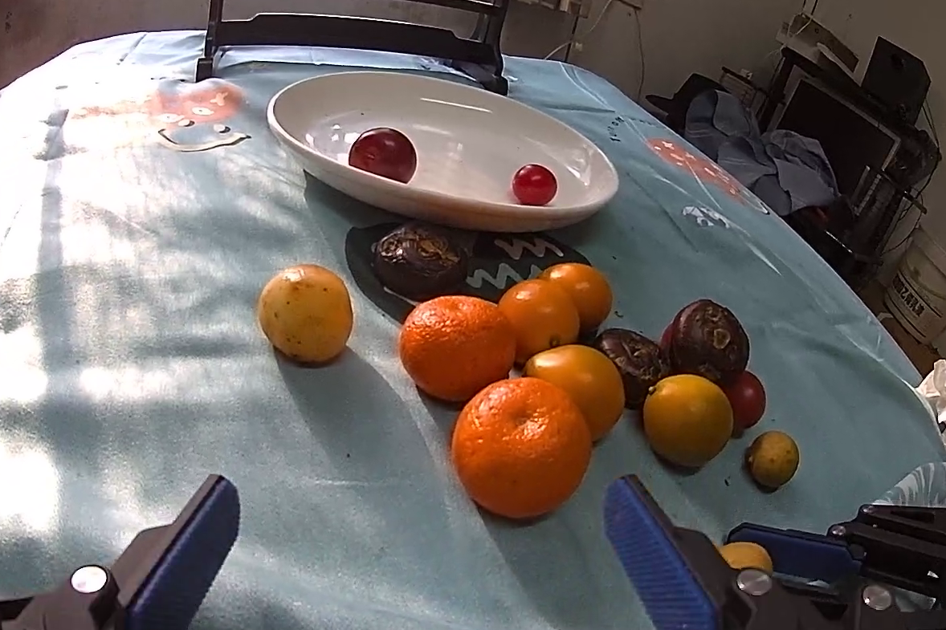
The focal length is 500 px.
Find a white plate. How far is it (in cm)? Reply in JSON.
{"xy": [470, 139], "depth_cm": 39.3}
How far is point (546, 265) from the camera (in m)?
0.280
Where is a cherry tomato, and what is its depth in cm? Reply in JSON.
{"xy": [386, 153], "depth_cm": 26.7}
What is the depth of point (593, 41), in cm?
114.4
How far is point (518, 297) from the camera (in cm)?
20.5
